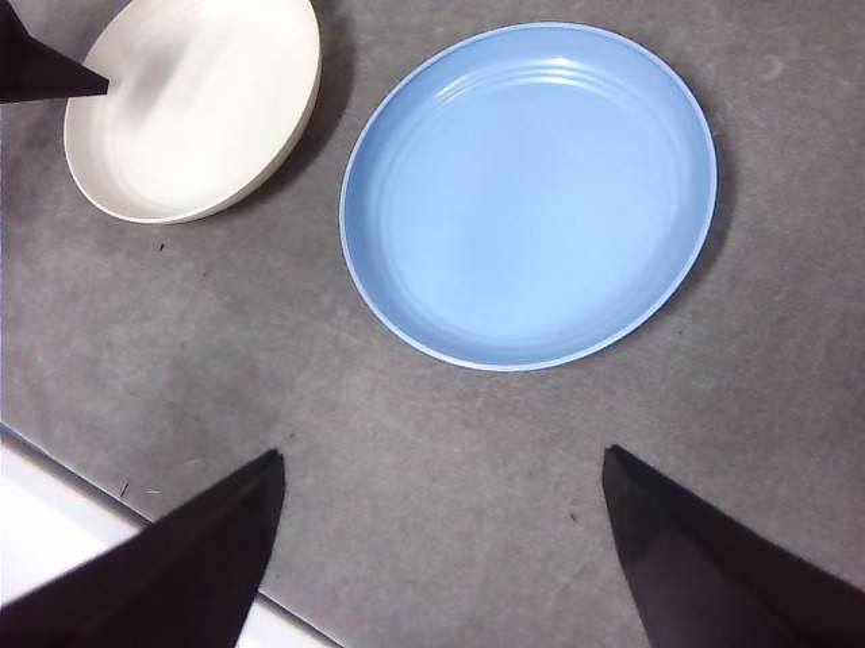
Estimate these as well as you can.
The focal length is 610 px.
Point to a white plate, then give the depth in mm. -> column 196, row 108, 427 millimetres
